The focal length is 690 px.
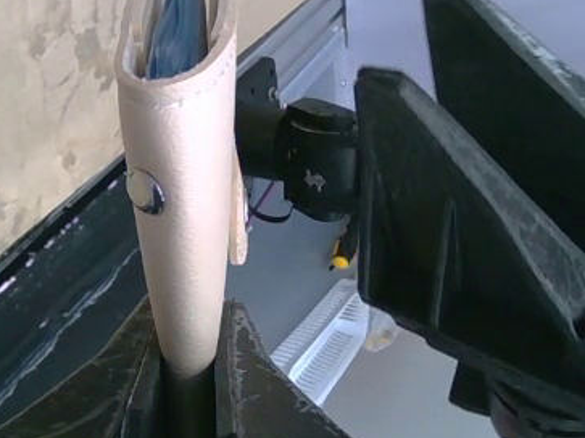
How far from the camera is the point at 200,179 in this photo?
90 millimetres

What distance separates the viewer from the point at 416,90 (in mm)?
164

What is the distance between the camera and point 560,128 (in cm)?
18.8

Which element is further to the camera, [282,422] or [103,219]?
[103,219]

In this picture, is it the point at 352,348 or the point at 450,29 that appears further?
the point at 352,348

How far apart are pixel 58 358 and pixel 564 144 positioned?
0.38 metres

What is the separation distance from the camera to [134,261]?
532 mm

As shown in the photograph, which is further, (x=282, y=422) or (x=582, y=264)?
(x=582, y=264)

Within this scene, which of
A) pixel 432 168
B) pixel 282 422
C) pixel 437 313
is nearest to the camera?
pixel 282 422

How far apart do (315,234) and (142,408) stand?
0.79m

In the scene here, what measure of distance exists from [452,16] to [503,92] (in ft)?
0.08

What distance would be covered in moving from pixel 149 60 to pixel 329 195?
415 millimetres

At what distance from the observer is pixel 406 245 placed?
193 mm

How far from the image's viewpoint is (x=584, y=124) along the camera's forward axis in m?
0.18

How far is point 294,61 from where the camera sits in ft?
2.41

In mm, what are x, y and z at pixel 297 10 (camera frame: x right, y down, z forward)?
(4, -220, 726)

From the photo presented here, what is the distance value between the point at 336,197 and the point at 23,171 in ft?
0.70

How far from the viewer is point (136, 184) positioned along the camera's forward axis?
3.52 inches

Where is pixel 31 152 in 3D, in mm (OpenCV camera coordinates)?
(-163, -42, 418)

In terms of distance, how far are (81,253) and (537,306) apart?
36.3 cm

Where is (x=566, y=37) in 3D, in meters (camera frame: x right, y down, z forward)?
(0.284, -0.189, 0.738)

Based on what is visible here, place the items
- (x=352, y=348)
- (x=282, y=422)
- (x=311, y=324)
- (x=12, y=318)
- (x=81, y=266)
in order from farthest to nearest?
(x=352, y=348) → (x=311, y=324) → (x=81, y=266) → (x=12, y=318) → (x=282, y=422)

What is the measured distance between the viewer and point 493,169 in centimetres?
17.0
